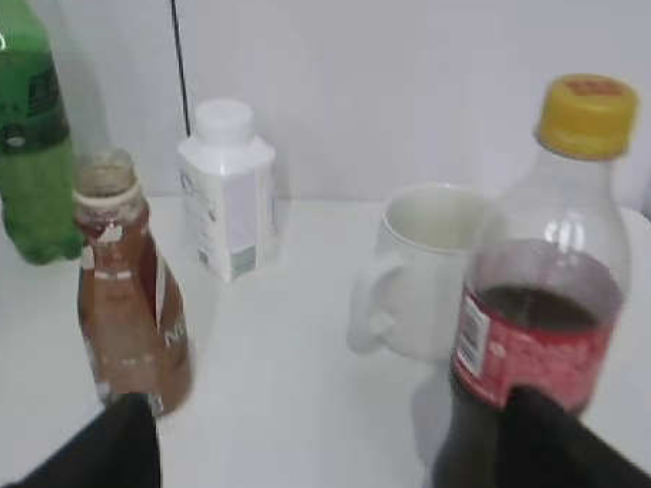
Input: Relative to the gripper, how far over to the left or right is the coffee near (133, 312)?
(A) right: 9 cm
(B) left: 9 cm
Output: (B)
Input: left or right to line up w/ the white mug near (428, 269)?
(A) right
(B) left
Output: (A)
Input: left or right of the jaws: the cola bottle near (541, 318)
(A) left
(B) right
Output: (B)
Input: how much further does the gripper need to advance to be level with the white mug near (428, 269)
(A) 17 cm
(B) 11 cm
(C) 7 cm
(D) 27 cm
Output: (D)
